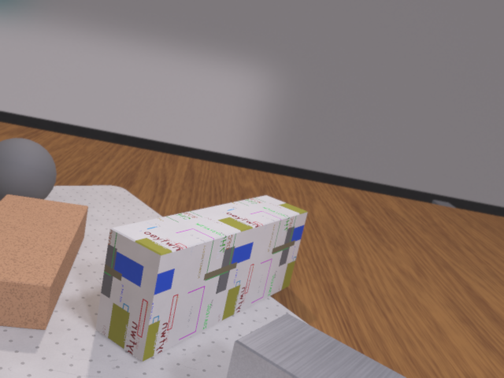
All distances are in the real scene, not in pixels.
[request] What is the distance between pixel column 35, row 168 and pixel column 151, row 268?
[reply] 9.0 inches
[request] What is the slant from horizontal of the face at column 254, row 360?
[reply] 90°
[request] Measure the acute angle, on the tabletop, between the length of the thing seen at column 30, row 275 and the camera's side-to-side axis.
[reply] 81°
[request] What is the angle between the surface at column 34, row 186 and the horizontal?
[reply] 88°
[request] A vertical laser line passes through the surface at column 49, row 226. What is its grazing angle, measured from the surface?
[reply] 90°
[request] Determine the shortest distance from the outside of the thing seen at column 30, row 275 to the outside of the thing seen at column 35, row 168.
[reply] 0.9 inches
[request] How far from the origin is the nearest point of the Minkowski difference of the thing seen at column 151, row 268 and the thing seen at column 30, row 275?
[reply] 1.1 inches
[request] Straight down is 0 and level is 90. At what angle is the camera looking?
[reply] 75°
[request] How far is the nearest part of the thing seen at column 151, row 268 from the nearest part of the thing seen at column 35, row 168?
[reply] 7.0 inches
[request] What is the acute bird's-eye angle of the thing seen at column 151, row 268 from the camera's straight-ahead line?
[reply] 32°
